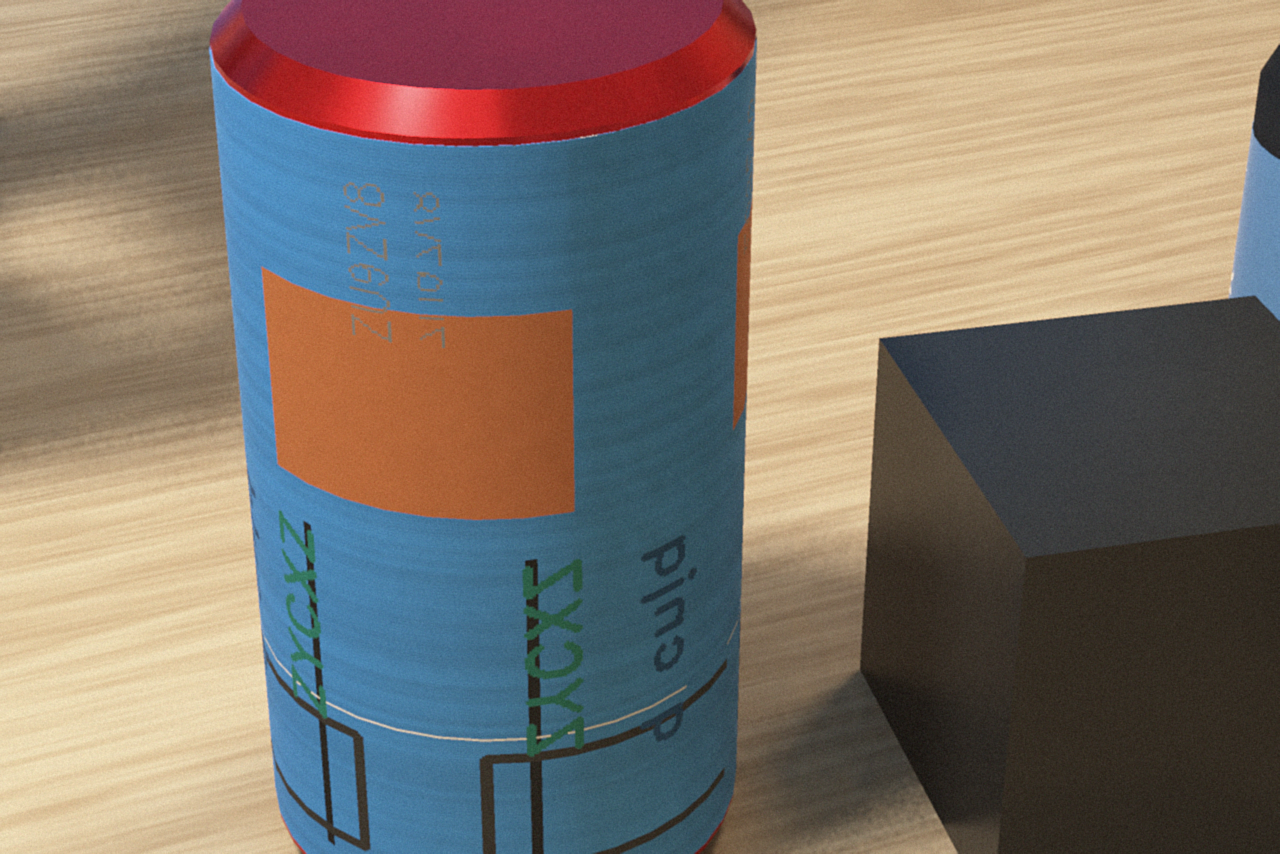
(1) Say the depth of the surface at (231, 412). Use a full sentence.
Solution: In camera coordinates, the surface at (231, 412) has a depth of 18.1 inches.
(2) The surface at (641, 632) — depth? Use a full sentence.
Solution: In this image, the depth of the surface at (641, 632) is roughly 12.6 inches.
(3) Could you tell me how far apart the surface at (1001, 461) and the surface at (231, 412) really are? Use a full sentence.
Solution: A straight line from the surface at (1001, 461) to the surface at (231, 412) would be 6.9 inches long.
(4) I need the actual distance from the surface at (911, 380) to the surface at (641, 632), not the on-screen one. Use a full sentence.
Solution: The distance of the surface at (911, 380) from the surface at (641, 632) is about 2.4 inches.
